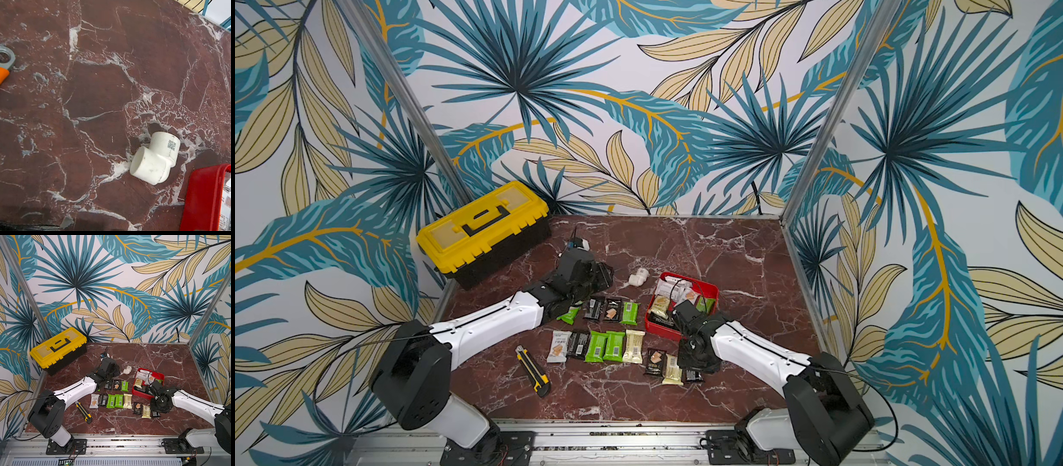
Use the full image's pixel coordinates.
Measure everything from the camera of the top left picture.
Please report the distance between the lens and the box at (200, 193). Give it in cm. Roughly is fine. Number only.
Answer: 25
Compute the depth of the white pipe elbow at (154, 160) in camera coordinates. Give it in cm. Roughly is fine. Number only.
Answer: 24
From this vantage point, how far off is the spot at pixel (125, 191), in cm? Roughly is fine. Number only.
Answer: 25
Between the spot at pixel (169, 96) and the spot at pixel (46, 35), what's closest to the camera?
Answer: spot at pixel (46, 35)
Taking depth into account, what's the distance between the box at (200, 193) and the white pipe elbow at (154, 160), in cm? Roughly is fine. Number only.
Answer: 8
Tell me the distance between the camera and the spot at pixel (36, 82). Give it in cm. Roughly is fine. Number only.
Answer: 25
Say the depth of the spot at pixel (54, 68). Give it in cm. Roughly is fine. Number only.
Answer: 26
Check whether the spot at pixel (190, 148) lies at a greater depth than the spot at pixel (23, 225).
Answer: Yes.
